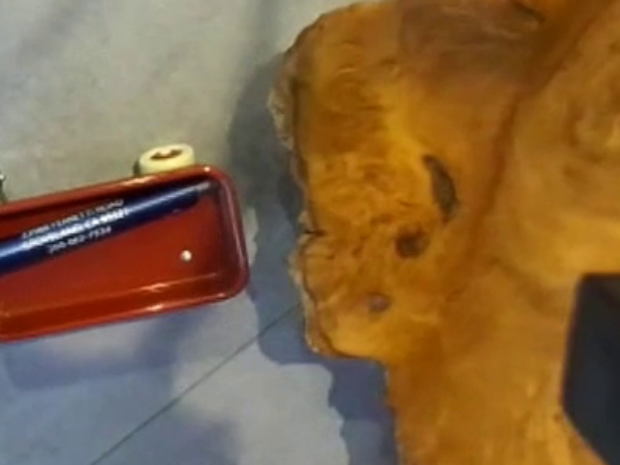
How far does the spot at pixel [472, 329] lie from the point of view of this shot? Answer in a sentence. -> It's 0.436 m away.
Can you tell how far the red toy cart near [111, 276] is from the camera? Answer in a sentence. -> Its depth is about 0.419 m.
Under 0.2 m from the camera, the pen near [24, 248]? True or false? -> False.
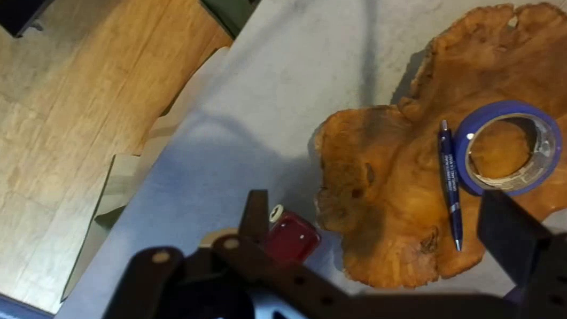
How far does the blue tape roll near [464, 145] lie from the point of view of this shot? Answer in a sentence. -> It's 0.368 m away.
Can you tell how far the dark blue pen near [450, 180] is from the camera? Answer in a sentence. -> Its depth is about 0.392 m.
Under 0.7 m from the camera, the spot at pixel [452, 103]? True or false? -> True.
